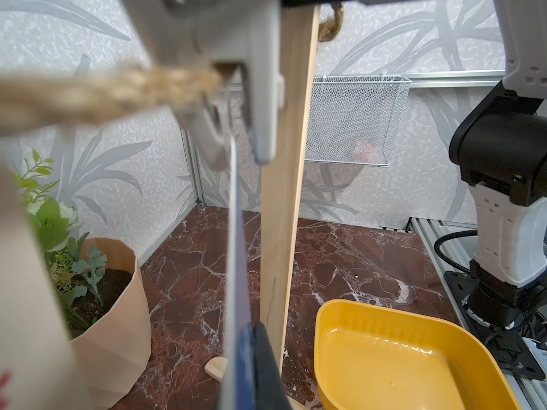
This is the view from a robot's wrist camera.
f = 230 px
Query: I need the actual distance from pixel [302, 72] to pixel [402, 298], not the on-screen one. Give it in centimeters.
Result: 53.5
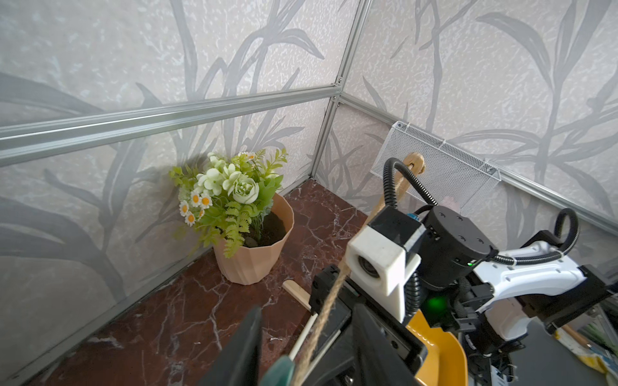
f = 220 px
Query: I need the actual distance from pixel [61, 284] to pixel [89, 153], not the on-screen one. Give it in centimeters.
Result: 23.5
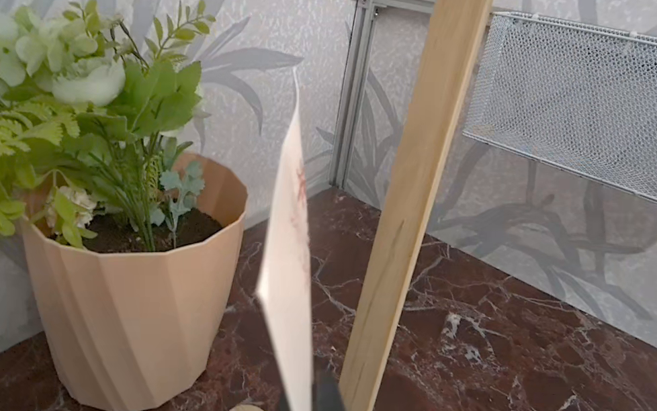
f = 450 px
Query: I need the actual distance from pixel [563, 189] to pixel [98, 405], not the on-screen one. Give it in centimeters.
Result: 70.8
